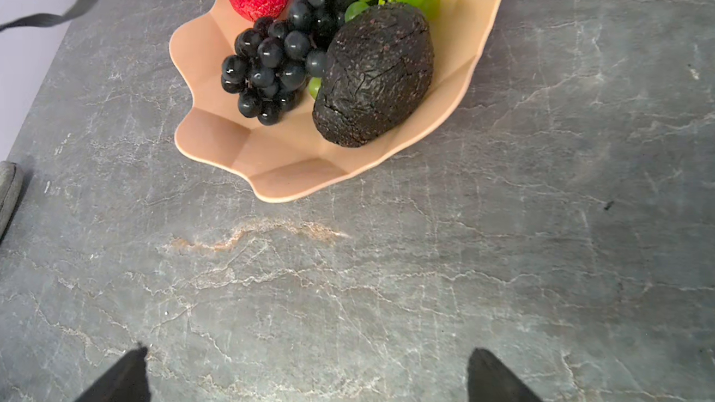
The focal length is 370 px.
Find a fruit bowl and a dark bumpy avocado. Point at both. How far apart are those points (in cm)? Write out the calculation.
Fruit bowl: at (284, 158), depth ≈ 25.4 cm
Dark bumpy avocado: at (382, 56), depth ≈ 18.3 cm
Difference across the image ≈ 7.1 cm
Depth difference = 25.4 - 18.3 = 7.1 cm
Straight-line distance = √(difference across the image² + depth difference²) = √(7.1² + 7.1²) = 10.0 cm
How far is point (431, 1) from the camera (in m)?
0.23
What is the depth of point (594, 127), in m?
0.20
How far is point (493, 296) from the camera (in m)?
0.20
